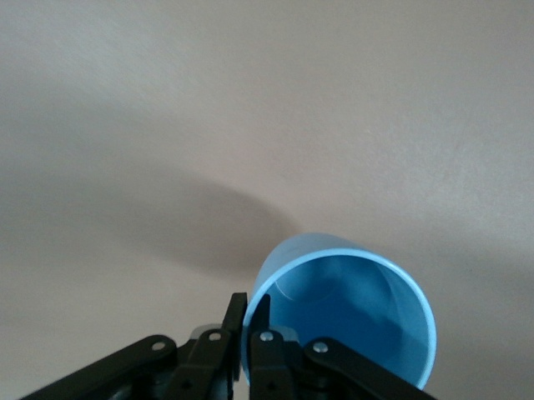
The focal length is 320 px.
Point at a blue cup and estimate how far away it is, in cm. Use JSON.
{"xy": [335, 289], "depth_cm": 22.2}
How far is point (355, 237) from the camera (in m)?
0.27
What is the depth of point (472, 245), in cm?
27.2
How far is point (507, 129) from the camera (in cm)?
25.5
